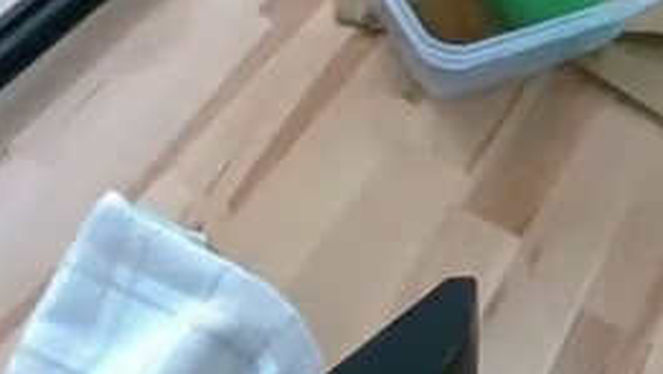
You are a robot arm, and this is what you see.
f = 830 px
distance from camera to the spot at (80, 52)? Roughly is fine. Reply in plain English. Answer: The depth is 489 mm.
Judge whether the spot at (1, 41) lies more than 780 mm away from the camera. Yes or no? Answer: no
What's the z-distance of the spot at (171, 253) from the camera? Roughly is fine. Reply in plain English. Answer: 365 mm, roughly.
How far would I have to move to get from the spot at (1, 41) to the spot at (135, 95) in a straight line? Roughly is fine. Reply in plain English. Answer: That's roughly 71 mm.
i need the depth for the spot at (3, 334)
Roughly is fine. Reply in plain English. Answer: Approximately 408 mm.
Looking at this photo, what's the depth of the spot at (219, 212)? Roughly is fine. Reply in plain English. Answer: Maybe 441 mm.
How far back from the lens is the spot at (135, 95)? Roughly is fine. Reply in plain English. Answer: Its depth is about 475 mm.
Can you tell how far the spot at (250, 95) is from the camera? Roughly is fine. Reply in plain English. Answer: 478 mm or so.
